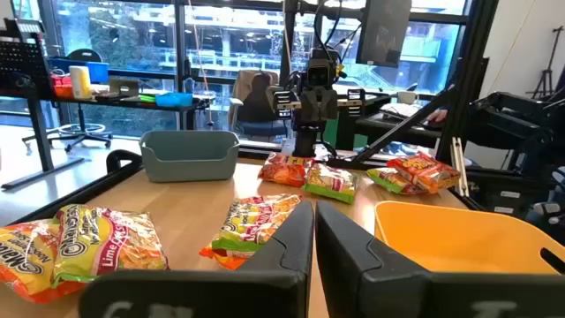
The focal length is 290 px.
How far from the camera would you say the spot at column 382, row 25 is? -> 108.2 centimeters.
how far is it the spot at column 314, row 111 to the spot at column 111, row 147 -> 352.3 centimeters.
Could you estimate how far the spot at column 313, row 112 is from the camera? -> 55.2 centimeters.
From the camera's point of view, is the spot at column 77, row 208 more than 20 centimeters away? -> Yes.
